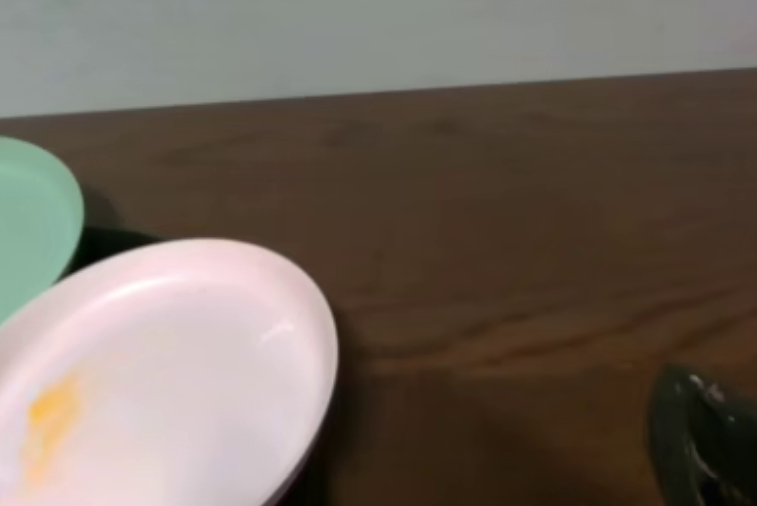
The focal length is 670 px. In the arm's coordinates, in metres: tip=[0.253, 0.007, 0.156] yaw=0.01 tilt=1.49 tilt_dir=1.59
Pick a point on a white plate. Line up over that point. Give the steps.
White plate: at (162, 406)
Spot straight below the gripper: below the picture
Error right in the picture: about -0.077 m
Error up in the picture: about 0.148 m
Picture right, in the arm's axes = (cos(yaw), sin(yaw)) = (cos(0.01), sin(0.01)) = (1.000, 0.010)
Picture up, in the arm's axes = (-sin(yaw), cos(yaw)) = (-0.010, 1.000)
Move = error right * picture right + error up * picture up = -0.077 * (1.000, 0.010) + 0.148 * (-0.010, 1.000) = (-0.078, 0.147) m
New position = tip + move = (0.253, 0.007) + (-0.078, 0.147) = (0.175, 0.154) m
Length of the move = sqrt((-0.078)^2 + 0.147^2) = 0.166 m
Lined up before the move (within 0.02 m)? 0.166 >= 0.02, so no
